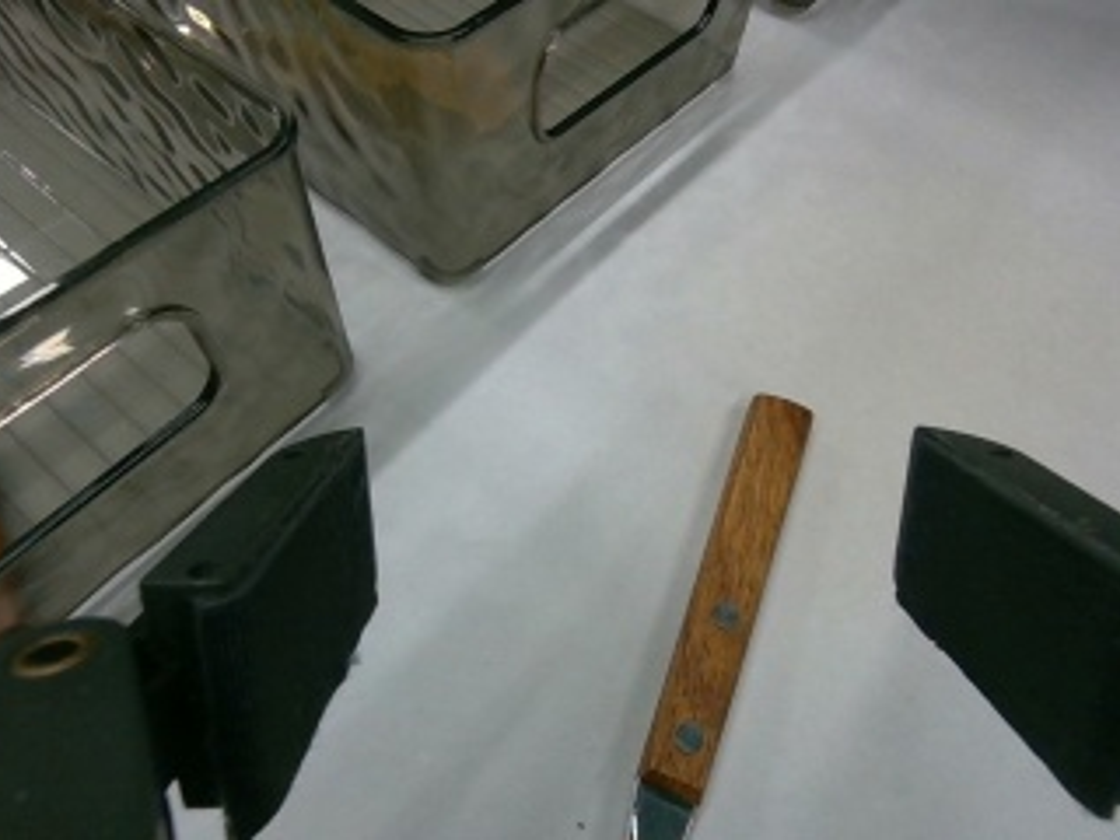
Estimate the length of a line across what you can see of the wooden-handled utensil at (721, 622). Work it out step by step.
True span ≈ 1.4 cm
Edges: (688, 612), (751, 631)
Span in the image = √((751 − 688)² + (631 − 612)²) = 66 px
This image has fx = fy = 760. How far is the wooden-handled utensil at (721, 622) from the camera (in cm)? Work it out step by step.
Depth = focal length × true span ÷ span in the image = 760 × 1.4 ÷ 66 = 16.1 cm
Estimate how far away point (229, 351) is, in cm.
15.1
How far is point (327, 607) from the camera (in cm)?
7.9
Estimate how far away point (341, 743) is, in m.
0.15
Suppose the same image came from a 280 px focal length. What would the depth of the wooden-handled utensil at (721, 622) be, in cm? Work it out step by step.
Depth = focal length × true span ÷ span in the image = 280 × 1.4 ÷ 66 = 5.9 cm
